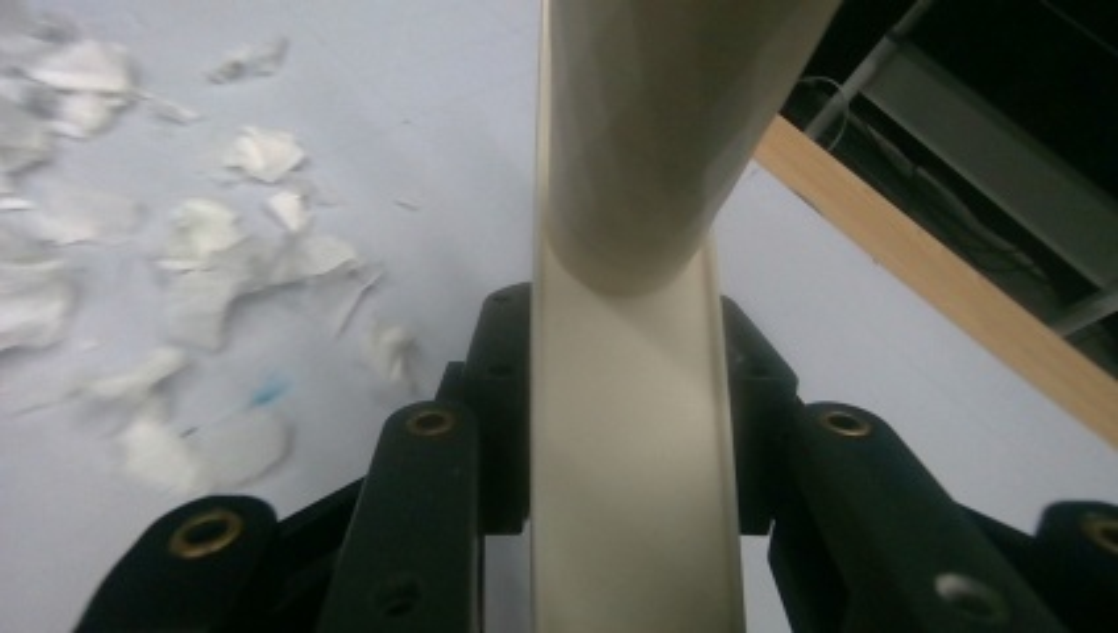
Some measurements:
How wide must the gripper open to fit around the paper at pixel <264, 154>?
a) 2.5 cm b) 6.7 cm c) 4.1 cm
a) 2.5 cm
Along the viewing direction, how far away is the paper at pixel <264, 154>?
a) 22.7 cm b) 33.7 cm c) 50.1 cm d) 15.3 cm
a) 22.7 cm
